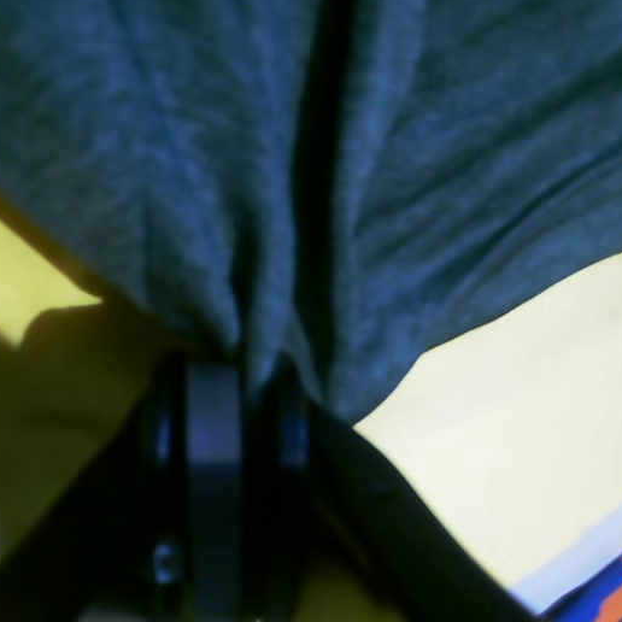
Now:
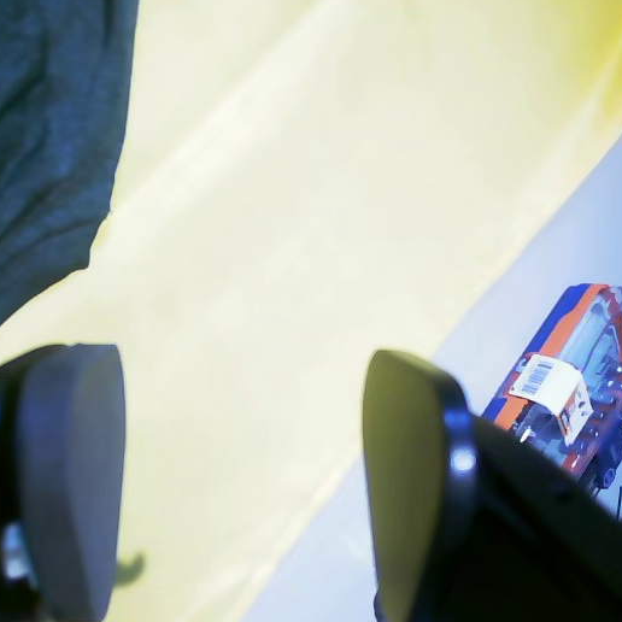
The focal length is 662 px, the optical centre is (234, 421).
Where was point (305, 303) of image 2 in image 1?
[541, 442]
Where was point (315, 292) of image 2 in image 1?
[557, 432]
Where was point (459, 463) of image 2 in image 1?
moved
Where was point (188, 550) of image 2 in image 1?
out of view
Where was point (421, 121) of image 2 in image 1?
out of view
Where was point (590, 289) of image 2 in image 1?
out of view
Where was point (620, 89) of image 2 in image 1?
out of view
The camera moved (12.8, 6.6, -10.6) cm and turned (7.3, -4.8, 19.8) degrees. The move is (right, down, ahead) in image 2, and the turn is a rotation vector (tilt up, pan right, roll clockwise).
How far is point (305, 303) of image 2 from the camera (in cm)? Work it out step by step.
In image 1: (541, 442)
Lens distortion: small
With the camera's turn undone = (541, 442) rotated by (-7.3, 4.8, -19.8) degrees = (614, 408)
Parallax in x = 614 - 305 = 309 px
Pixels from centre = 614 - 234 = 380 px
Depth = (focal length * move right - pixels from centre * move ahead) / parallax = (662 * 12.8 - 380 * (-10.6)) / 309 = (8473.6 - (-4028)) / 309 = 12501.6 / 309 = 40.5 cm
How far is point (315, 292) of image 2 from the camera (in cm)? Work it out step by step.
In image 1: (557, 432)
Lens distortion: small
With the camera's turn undone = (557, 432) rotated by (-7.3, 4.8, -19.8) degrees = (626, 392)
Parallax in x = 626 - 315 = 311 px
Pixels from centre = 626 - 234 = 392 px
Depth = (focal length * move right - pixels from centre * move ahead) / parallax = (662 * 12.8 - 392 * (-10.6)) / 311 = (8473.6 - (-4155.2)) / 311 = 12628.8 / 311 = 40.6 cm
